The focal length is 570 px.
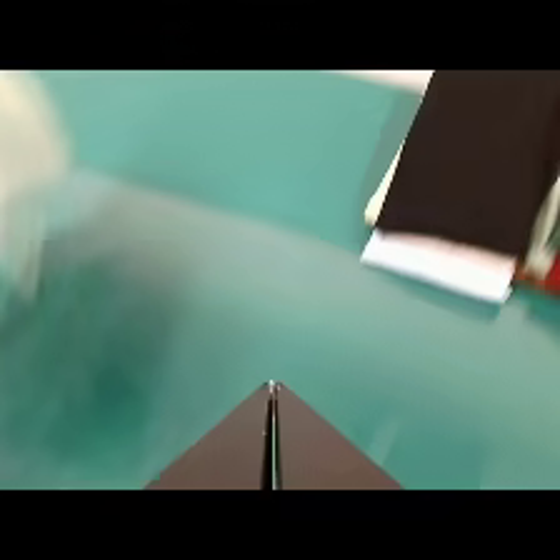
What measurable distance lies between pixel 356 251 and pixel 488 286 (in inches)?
6.46

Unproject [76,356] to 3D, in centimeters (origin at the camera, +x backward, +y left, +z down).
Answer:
(-68.3, 19.9, 5.4)

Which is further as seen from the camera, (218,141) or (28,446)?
(218,141)

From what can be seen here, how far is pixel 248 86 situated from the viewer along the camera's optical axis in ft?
3.03

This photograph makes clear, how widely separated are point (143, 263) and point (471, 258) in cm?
41.1

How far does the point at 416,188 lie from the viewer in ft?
2.40

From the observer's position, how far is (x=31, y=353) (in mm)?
690

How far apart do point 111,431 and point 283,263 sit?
29.7cm

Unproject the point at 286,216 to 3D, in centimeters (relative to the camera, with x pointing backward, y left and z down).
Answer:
(-77.9, -5.9, -12.9)

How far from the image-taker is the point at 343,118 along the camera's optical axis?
86.6 centimetres

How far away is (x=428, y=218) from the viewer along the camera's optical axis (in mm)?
717

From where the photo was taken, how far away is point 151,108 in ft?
2.99

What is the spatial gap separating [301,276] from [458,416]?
0.818 ft

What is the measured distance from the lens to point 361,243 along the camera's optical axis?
74.6 cm

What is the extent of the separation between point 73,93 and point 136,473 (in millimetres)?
645

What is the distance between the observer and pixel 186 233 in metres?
0.77

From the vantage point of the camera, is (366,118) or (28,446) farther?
(366,118)

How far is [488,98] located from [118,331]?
0.57 m

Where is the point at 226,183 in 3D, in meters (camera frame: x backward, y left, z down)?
(-0.817, 0.024, -0.182)

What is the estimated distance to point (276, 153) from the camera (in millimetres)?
840
